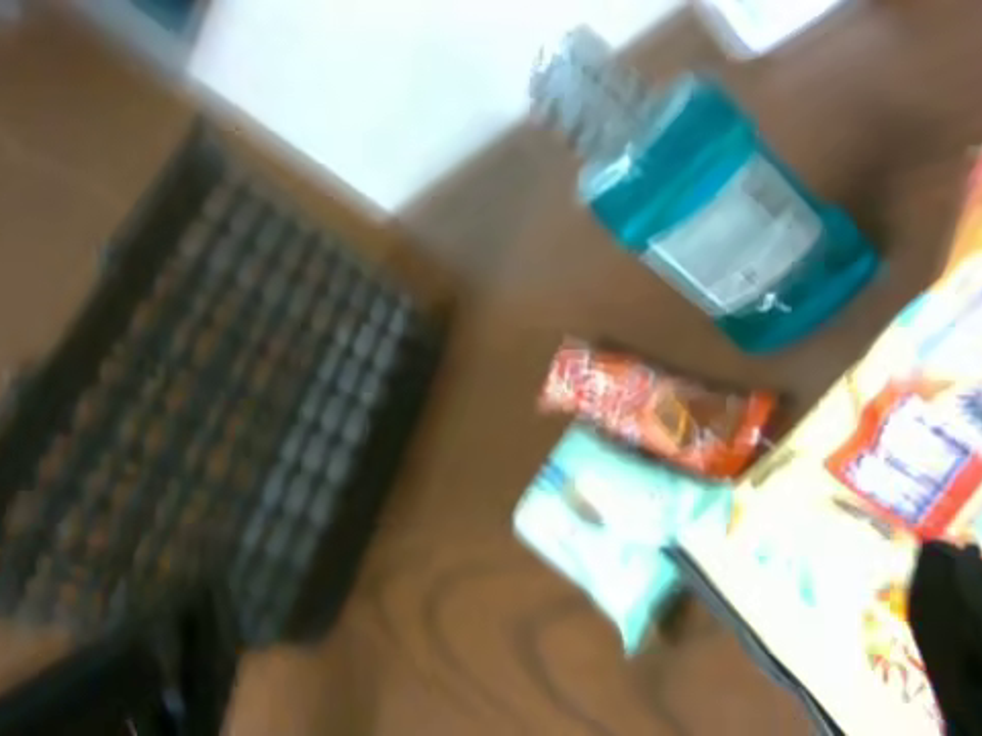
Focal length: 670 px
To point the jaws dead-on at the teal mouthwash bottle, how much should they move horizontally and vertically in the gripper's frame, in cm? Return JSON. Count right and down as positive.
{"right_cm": 5.6, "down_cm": -2.0}
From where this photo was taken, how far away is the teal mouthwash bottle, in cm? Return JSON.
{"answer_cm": 26.4}
